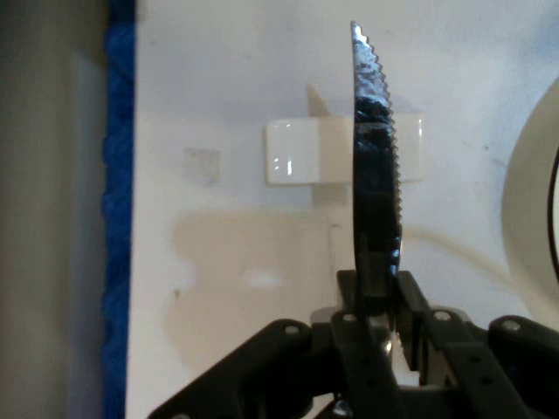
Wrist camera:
Query: distance from the surface at (x=424, y=129) to the surface at (x=241, y=156)? Tell me briefly.
Result: About 91 mm.
Query: Give the depth of the surface at (x=301, y=120) relative to the camera. Tell me briefly.
Result: 254 mm.
Query: Estimate how far from the lens the knife is. Tell me briefly.
Result: I'd estimate 168 mm.
